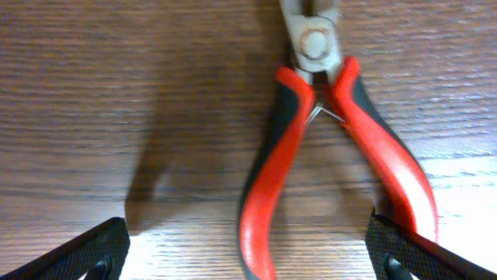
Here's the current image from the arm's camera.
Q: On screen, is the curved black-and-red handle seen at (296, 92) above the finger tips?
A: Yes.
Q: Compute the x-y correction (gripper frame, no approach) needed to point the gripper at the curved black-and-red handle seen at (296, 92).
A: Go 16 mm to the right and 51 mm up.
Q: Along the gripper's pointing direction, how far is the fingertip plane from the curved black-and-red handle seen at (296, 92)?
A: Still 8 mm.
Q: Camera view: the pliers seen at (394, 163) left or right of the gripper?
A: It's right for the pliers seen at (394, 163).
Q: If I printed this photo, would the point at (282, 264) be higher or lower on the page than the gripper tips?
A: The point at (282, 264) is lower in the photo.
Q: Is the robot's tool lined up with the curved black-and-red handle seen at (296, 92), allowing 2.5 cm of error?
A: No
